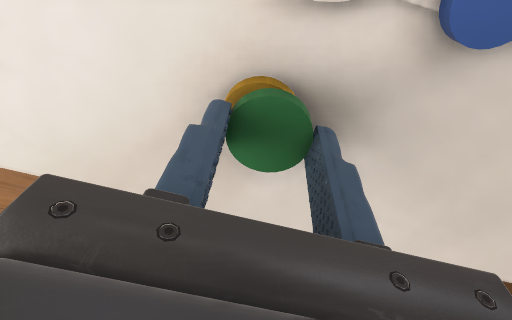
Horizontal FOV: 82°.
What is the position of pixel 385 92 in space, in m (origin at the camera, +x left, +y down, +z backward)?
(-0.070, -0.036, -0.158)

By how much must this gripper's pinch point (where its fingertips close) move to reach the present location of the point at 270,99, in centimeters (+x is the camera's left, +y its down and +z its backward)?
(0.0, -1.2, 1.7)

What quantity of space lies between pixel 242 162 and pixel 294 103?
0.043 meters

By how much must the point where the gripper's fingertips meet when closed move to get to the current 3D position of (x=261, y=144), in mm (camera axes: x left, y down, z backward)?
(4, 8, 3)

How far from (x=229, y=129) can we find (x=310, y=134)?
0.040m

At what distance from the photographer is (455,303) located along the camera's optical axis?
0.063 metres

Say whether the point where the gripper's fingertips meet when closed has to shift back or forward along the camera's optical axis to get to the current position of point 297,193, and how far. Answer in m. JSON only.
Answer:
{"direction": "forward", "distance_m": 0.051}

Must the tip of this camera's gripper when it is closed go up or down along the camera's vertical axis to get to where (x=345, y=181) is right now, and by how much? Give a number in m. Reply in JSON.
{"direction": "down", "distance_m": 0.024}

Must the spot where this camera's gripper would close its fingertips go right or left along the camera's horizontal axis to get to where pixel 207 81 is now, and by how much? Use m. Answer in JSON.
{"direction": "left", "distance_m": 0.034}

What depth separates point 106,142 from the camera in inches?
7.40

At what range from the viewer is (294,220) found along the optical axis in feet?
0.714

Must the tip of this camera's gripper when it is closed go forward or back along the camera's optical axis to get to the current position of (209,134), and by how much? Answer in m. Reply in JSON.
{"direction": "back", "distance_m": 0.038}

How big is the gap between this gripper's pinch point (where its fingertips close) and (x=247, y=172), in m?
0.051

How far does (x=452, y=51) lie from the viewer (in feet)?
0.471

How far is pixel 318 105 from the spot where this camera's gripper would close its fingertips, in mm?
34

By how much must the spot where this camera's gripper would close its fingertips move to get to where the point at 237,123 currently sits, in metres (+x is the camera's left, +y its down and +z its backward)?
(0.016, -0.002, 0.009)

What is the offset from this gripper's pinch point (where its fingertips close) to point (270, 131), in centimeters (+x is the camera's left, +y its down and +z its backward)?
(0.0, 0.1, 0.7)

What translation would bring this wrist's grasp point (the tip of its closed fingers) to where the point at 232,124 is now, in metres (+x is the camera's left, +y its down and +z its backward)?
(0.019, -0.002, 0.008)

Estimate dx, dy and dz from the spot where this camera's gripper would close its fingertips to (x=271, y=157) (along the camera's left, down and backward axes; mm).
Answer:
(-1, 14, -2)

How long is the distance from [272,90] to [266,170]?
0.043 meters
